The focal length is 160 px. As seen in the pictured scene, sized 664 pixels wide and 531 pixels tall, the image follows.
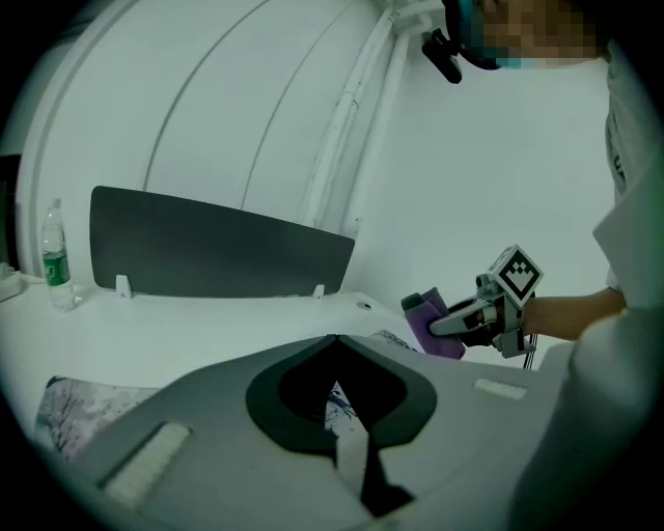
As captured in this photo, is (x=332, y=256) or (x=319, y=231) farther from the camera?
(x=332, y=256)

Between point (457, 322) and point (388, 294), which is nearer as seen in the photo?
point (457, 322)

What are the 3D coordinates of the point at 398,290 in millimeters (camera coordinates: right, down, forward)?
(304, 141, 700)

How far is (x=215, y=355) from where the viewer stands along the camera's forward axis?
8.64 inches

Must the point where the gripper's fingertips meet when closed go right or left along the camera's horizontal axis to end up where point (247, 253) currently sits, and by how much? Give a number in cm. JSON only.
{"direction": "left", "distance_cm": 23.9}

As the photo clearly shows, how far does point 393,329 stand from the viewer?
512 mm

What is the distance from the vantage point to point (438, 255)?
0.602m

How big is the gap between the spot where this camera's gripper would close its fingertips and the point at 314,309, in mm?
417

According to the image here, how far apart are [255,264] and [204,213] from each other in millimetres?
187

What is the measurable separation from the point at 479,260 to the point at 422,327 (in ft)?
1.736

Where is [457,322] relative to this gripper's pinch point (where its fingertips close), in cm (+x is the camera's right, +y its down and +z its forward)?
(17.2, 3.6, 7.7)

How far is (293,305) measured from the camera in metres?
0.489

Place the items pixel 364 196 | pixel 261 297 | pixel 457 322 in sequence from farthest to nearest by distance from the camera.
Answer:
pixel 364 196, pixel 261 297, pixel 457 322

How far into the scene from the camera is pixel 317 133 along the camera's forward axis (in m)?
0.504

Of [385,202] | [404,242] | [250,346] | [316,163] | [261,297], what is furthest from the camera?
[385,202]

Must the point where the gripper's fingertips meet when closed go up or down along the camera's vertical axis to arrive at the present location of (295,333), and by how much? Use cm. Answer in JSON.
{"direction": "down", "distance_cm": 12.7}

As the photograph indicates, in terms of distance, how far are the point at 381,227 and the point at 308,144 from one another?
1.675 feet

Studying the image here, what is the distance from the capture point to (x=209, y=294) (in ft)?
1.160

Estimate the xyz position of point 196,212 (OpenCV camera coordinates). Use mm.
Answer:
(-308, -110, 275)

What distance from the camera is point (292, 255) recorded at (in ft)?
1.541

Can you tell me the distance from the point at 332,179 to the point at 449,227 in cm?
52.7

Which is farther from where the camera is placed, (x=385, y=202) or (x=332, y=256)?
(x=385, y=202)

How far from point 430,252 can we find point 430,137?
0.615 m

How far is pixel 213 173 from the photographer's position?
353mm

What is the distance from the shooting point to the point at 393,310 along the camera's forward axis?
0.699m

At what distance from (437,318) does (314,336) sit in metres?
0.283

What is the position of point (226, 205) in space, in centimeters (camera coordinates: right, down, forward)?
(-33.1, -17.1, 41.1)
